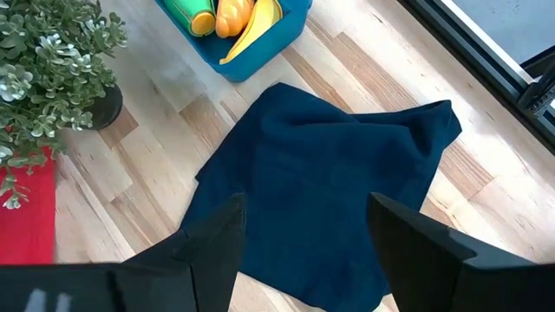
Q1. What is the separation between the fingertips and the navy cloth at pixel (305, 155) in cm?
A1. ~17.7 cm

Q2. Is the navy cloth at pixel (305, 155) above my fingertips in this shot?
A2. yes

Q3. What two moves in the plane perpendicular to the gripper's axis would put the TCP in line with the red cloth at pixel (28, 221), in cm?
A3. 28.5 cm to the left, 11.5 cm down

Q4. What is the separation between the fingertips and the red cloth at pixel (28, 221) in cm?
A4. ~34.6 cm

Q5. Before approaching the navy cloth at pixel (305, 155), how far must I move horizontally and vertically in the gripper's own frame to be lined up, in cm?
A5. 1.2 cm to the right, 4.4 cm down

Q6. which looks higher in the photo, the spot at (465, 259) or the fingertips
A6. the fingertips

